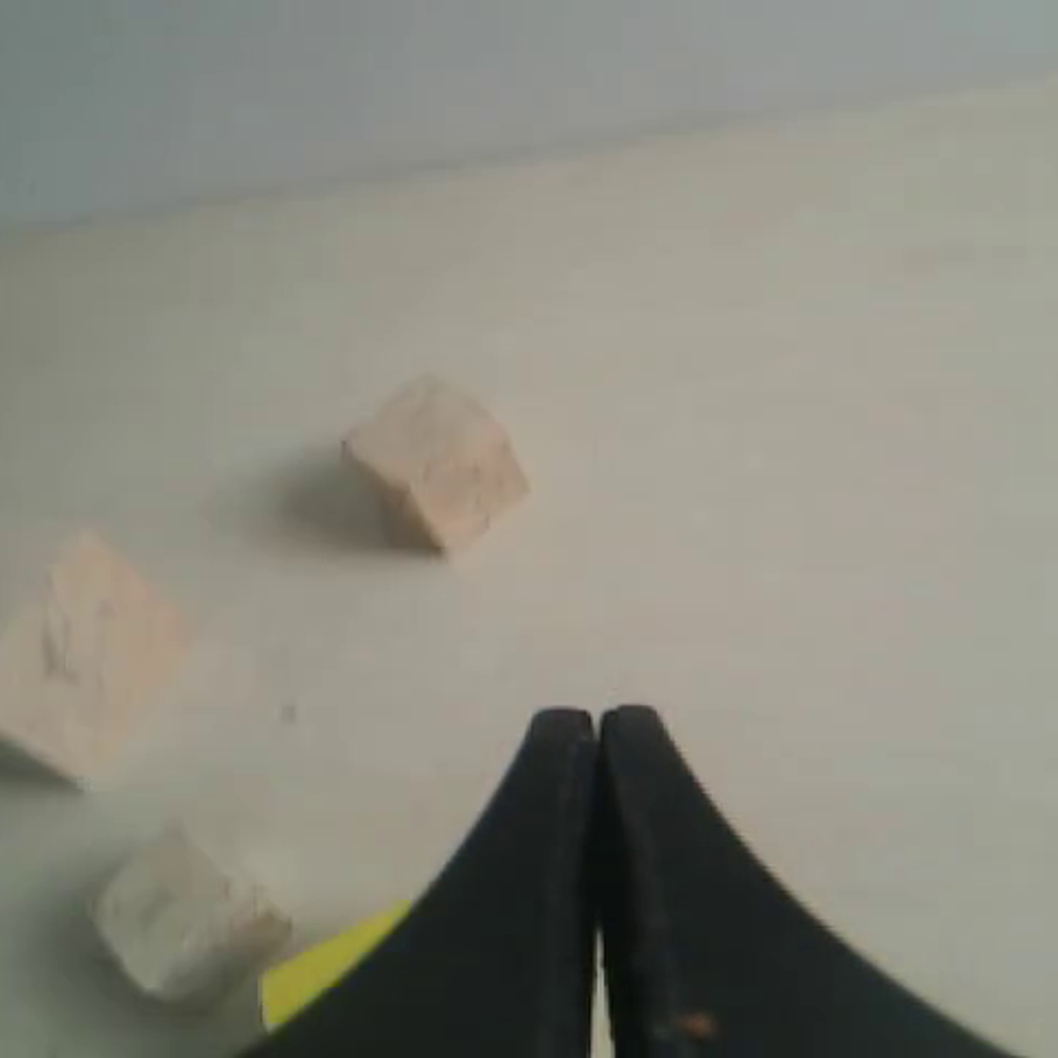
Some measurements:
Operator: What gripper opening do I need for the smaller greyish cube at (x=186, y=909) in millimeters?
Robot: 52
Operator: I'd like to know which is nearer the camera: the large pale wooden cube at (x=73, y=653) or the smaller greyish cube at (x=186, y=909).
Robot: smaller greyish cube
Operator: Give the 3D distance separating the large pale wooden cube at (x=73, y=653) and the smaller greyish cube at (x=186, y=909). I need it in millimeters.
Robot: 120
